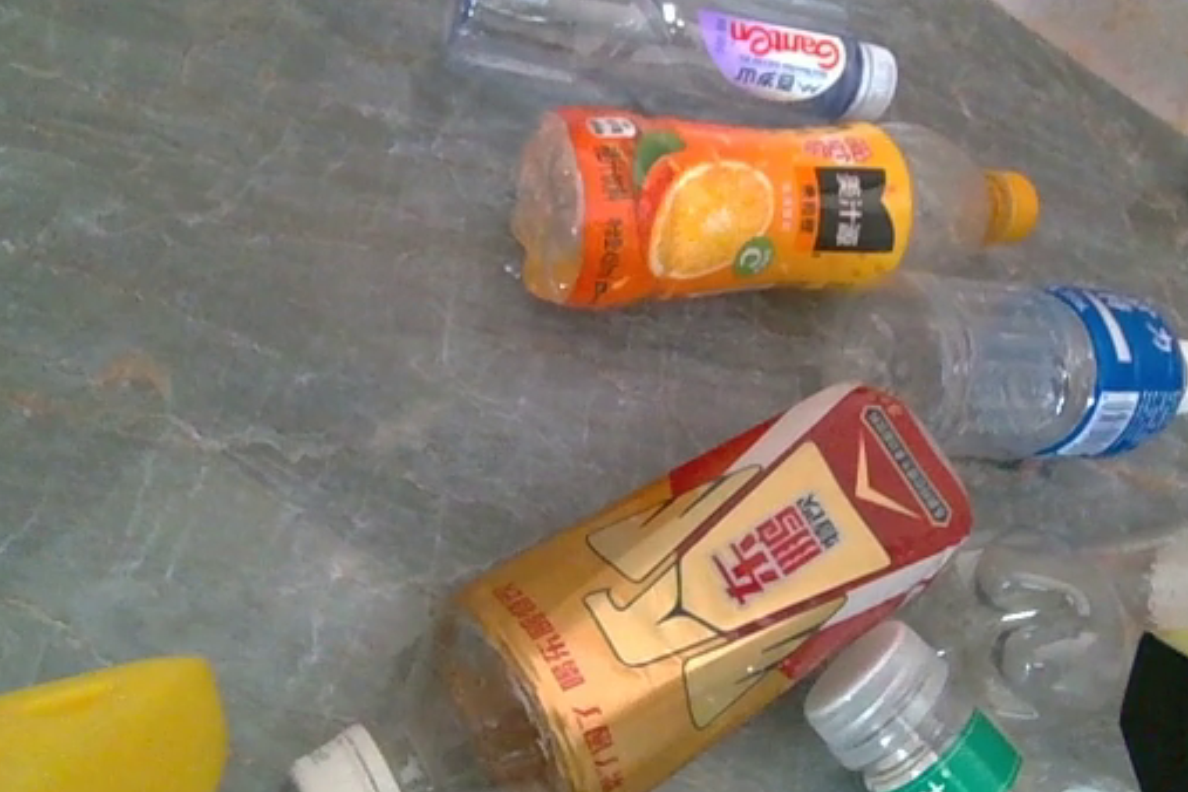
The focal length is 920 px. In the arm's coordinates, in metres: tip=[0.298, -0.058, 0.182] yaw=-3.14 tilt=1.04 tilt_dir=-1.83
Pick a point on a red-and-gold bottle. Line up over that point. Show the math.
Red-and-gold bottle: pixel (697, 586)
Spot straight below the gripper: (434, 786)
Error right in the picture ≈ 0.052 m
Error up in the picture ≈ 0.043 m
Picture right, in the arm's axes = (cos(yaw), sin(yaw)) = (cos(-3.14), sin(-3.14)) = (-1.000, -0.002)
Picture up, in the arm's axes = (-sin(yaw), cos(yaw)) = (0.002, -1.000)
Move = error right × picture right + error up × picture up = 0.052 × (-1.000, -0.002) + 0.043 × (0.002, -1.000) = (-0.052, -0.043) m
New position = tip + move = (0.298, -0.058) + (-0.052, -0.043) = (0.246, -0.101) m
Distance to move = √((-0.052)² + (-0.043)²) = 0.067 m
Lined up before the move (within 0.02 m)? 0.067 ≥ 0.02, so no
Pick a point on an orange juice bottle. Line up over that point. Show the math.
Orange juice bottle: pixel (718, 212)
Spot straight below the gripper: (434, 786)
Error right in the picture ≈ 0.065 m
Error up in the picture ≈ 0.163 m
Picture right, in the arm's axes = (cos(yaw), sin(yaw)) = (cos(-3.14), sin(-3.14)) = (-1.000, -0.002)
Picture up, in the arm's axes = (-sin(yaw), cos(yaw)) = (0.002, -1.000)
Move = error right × picture right + error up × picture up = 0.065 × (-1.000, -0.002) + 0.163 × (0.002, -1.000) = (-0.065, -0.163) m
New position = tip + move = (0.298, -0.058) + (-0.065, -0.163) = (0.233, -0.221) m
Distance to move = √((-0.065)² + (-0.163)²) = 0.175 m
Lined up before the move (within 0.02 m)? 0.175 ≥ 0.02, so no
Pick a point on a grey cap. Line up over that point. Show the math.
Grey cap: pixel (877, 687)
Spot straight below the gripper: (434, 786)
Error right in the picture ≈ 0.114 m
Error up in the picture ≈ 0.028 m
Picture right, in the arm's axes = (cos(yaw), sin(yaw)) = (cos(-3.14), sin(-3.14)) = (-1.000, -0.002)
Picture up, in the arm's axes = (-sin(yaw), cos(yaw)) = (0.002, -1.000)
Move = error right × picture right + error up × picture up = 0.114 × (-1.000, -0.002) + 0.028 × (0.002, -1.000) = (-0.114, -0.028) m
New position = tip + move = (0.298, -0.058) + (-0.114, -0.028) = (0.184, -0.086) m
Distance to move = √((-0.114)² + (-0.028)²) = 0.117 m
Lined up before the move (within 0.02 m)? 0.117 ≥ 0.02, so no
